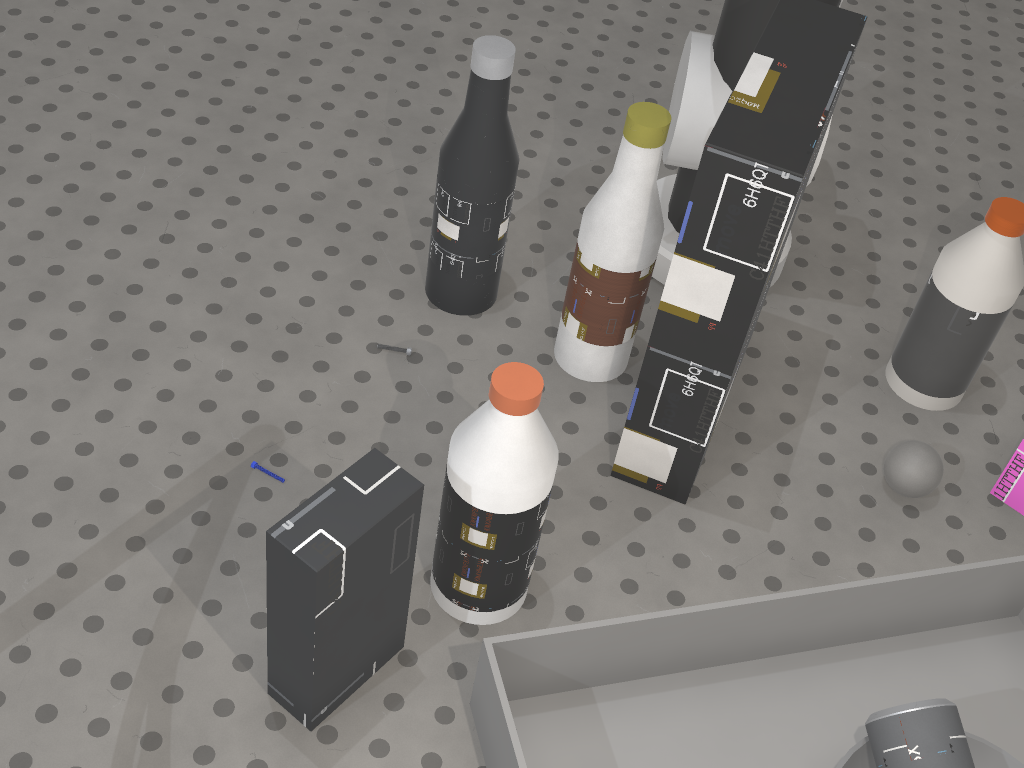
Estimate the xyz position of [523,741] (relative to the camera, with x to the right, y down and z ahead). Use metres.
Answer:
(0.007, 0.219, 0.807)

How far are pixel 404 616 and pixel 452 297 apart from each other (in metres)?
0.320

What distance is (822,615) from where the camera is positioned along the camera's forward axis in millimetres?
848

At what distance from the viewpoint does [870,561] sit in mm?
944

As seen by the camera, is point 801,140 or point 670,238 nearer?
point 801,140

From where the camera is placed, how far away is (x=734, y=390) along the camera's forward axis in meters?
1.046

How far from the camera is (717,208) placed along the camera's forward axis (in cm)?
77.8

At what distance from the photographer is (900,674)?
87.7 centimetres

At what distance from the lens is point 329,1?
1365 mm

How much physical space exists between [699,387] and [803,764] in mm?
248

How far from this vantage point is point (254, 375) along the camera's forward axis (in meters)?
0.991

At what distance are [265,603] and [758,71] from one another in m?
0.460

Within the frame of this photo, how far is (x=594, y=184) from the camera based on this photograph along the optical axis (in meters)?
1.208

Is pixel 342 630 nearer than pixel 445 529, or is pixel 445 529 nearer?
pixel 342 630

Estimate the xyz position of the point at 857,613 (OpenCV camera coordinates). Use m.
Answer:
(0.225, 0.150, 0.858)

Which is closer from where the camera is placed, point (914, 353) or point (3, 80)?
point (914, 353)

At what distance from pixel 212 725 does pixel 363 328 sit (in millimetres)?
358

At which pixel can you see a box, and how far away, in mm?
(734, 240), 789 mm
